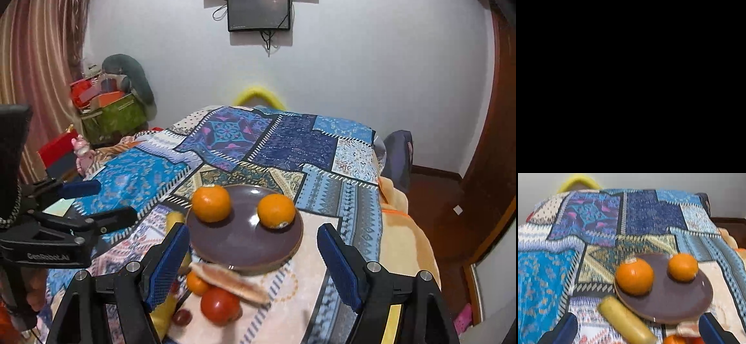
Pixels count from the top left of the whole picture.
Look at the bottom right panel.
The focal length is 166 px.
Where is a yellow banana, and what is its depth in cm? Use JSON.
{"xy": [628, 324], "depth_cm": 23.3}
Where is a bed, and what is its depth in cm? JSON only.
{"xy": [525, 284], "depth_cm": 25.8}
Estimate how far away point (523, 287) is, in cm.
25.3
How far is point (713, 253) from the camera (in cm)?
41.9
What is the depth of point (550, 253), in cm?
34.8
